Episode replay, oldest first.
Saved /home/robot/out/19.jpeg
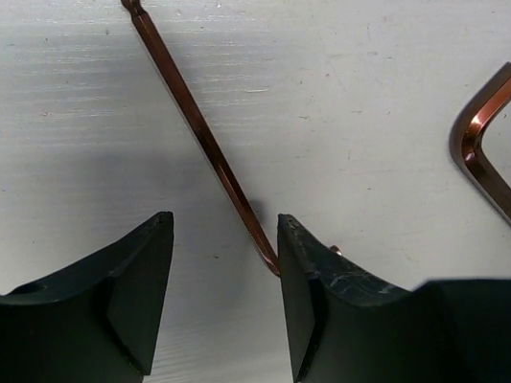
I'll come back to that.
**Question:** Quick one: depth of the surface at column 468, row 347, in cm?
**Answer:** about 3.3 centimeters

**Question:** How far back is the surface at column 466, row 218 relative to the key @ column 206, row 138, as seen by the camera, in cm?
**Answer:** about 6.0 centimeters

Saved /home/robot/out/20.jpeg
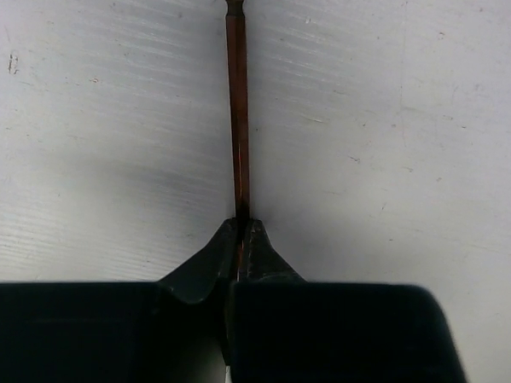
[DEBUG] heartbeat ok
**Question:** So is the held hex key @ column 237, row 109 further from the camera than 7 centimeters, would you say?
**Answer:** yes

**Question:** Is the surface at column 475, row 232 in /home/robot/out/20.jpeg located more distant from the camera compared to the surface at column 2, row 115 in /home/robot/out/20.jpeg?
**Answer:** yes

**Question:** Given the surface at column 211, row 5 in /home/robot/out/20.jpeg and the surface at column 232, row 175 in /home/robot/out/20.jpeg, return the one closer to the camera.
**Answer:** the surface at column 211, row 5 in /home/robot/out/20.jpeg

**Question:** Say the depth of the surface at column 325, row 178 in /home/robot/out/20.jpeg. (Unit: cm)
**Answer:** about 13.3 centimeters

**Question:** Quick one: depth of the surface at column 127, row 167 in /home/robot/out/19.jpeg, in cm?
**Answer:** about 14.5 centimeters

